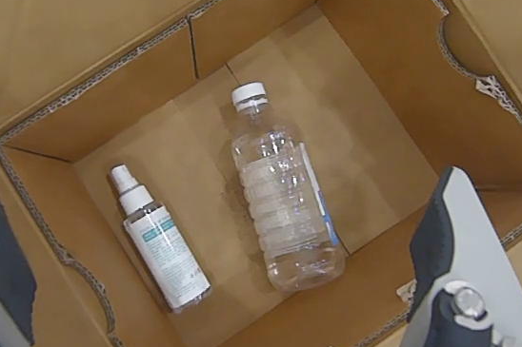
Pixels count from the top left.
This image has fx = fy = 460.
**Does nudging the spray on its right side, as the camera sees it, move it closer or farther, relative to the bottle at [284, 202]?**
farther

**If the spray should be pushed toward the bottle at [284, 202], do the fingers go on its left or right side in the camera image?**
left

